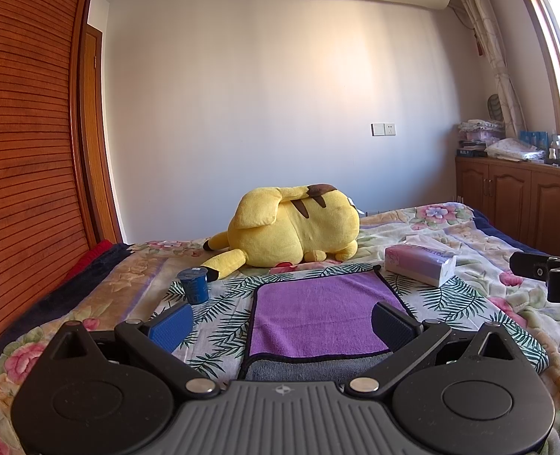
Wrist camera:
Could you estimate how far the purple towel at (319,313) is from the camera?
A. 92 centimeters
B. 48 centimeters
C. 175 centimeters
B. 48 centimeters
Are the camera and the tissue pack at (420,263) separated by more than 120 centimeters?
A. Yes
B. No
B. No
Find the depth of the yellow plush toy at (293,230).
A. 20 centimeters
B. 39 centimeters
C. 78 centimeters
C. 78 centimeters
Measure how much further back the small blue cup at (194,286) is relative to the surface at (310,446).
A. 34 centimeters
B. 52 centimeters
B. 52 centimeters
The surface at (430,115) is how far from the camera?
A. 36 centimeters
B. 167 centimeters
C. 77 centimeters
B. 167 centimeters
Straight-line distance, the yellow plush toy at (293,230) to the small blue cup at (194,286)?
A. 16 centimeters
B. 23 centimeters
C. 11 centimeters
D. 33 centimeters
D. 33 centimeters
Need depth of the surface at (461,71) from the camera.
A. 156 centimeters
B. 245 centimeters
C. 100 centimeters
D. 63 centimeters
A. 156 centimeters
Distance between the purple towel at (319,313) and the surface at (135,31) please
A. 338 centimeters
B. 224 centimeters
B. 224 centimeters
